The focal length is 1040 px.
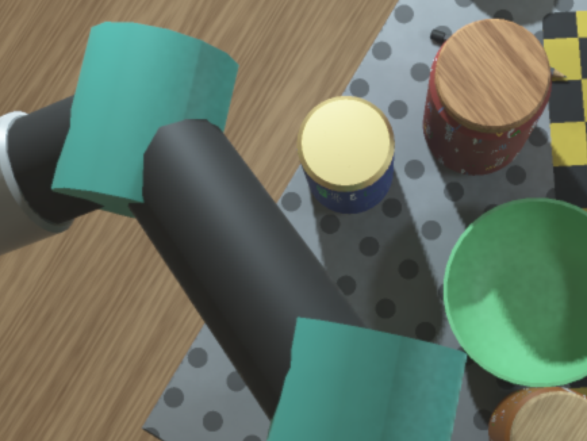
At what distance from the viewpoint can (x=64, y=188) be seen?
55.6cm

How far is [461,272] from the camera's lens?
2.781 ft

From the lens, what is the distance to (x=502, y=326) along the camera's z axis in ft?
2.80

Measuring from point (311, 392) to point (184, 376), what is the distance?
1.400 feet

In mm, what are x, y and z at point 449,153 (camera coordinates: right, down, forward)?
(125, -54, 830)

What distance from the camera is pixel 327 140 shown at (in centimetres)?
78.4

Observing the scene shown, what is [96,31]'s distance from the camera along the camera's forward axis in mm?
571

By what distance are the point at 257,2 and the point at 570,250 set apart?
3.842 feet

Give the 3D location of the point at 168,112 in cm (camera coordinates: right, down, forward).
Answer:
(-6.6, -5.6, 55.0)

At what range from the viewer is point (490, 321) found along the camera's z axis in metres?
0.86

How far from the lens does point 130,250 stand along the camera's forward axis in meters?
1.85

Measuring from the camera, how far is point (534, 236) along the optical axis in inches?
33.80

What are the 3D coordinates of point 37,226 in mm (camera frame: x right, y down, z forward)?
(-144, 3, 590)

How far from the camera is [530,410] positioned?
71.1 centimetres
